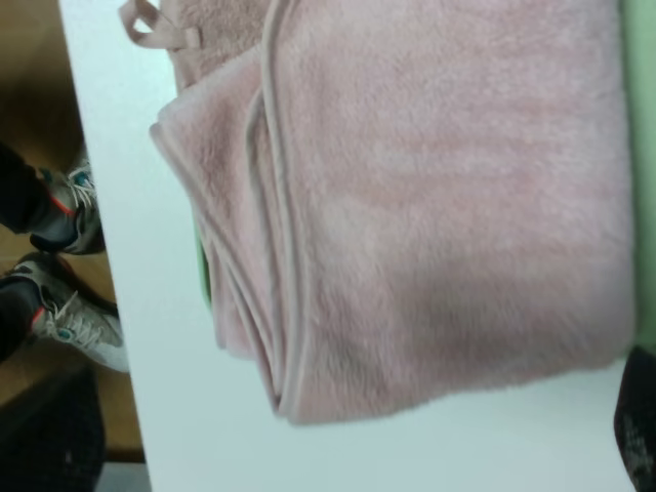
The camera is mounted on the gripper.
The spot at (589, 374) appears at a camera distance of 29.6 centimeters.
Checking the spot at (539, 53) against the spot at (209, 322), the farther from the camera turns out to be the spot at (209, 322).
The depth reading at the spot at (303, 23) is 23.2 centimeters.
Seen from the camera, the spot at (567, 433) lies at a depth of 30.4 centimeters.
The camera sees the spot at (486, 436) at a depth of 31.4 centimeters.
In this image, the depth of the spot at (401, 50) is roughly 22.3 centimeters.
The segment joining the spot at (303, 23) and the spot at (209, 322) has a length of 16.7 centimeters.
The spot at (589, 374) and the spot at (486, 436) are 5.9 centimeters apart.
